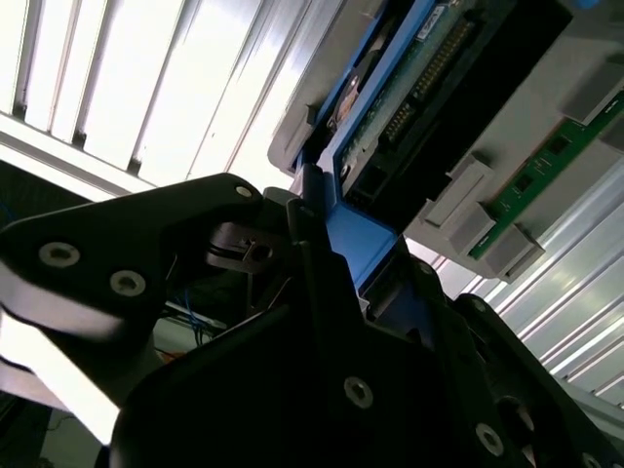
- How far does the spot at (362,114) sit from the spot at (162,17) (cm)? No need to be exact.
- 16 cm
- From this vantage point, how far off is the spot at (75,97) (cm)? No need to be exact.
- 25 cm
- How far is the spot at (499,257) from the spot at (438,258) (cm)? No need to be exact.
- 4 cm
- I want to know how far the spot at (362,114) is from the camera. I need it in cm. No need to be exact.
- 14 cm
- Find the distance between the spot at (438,258) and the camera. I need it in cm. No need to be exact.
- 31 cm
- Is the camera closer to the spot at (276,194) than to the spot at (499,257)? Yes or no?
- yes
